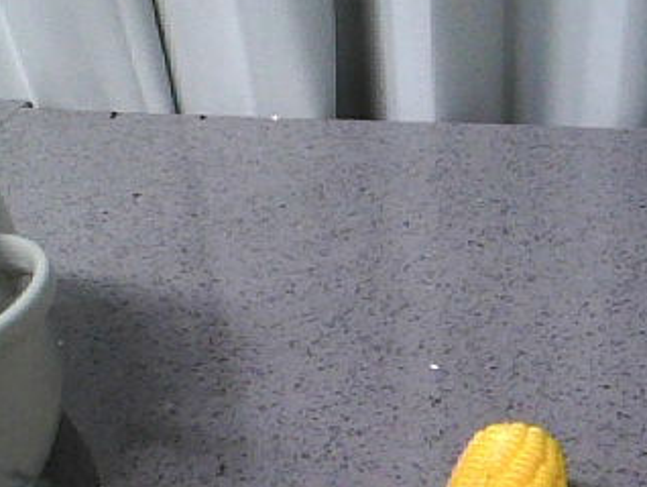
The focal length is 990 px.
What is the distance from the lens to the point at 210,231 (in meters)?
0.57

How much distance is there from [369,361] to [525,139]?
0.23 m

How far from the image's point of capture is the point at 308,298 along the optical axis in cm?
50.3

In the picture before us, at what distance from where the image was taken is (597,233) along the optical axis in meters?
0.53

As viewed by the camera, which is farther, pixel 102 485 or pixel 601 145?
pixel 601 145

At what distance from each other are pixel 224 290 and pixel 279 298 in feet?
0.10

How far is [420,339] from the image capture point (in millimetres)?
468

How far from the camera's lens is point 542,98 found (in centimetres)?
66.7

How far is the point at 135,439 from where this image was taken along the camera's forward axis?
429 millimetres

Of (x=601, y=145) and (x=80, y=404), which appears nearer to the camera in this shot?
(x=80, y=404)

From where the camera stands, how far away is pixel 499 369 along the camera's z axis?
44.4 centimetres

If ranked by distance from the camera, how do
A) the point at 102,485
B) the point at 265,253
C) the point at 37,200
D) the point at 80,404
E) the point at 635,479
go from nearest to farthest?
the point at 635,479 < the point at 102,485 < the point at 80,404 < the point at 265,253 < the point at 37,200

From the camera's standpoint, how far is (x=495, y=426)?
356 millimetres

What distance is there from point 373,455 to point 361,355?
0.07 m

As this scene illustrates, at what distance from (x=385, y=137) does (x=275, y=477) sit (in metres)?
0.30

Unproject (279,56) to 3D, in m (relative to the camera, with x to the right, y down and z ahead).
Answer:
(-0.028, -0.123, 0.664)

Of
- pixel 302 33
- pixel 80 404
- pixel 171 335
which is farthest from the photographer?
pixel 302 33

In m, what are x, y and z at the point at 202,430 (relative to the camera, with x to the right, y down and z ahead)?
(-0.052, 0.080, 0.430)

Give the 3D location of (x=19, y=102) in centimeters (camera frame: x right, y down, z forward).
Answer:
(-21.5, -9.9, 73.3)

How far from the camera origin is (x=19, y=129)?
2.277 feet

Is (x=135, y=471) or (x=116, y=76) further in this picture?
(x=116, y=76)

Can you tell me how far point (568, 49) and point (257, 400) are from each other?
0.33 m

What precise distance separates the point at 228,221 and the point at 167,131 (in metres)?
0.13
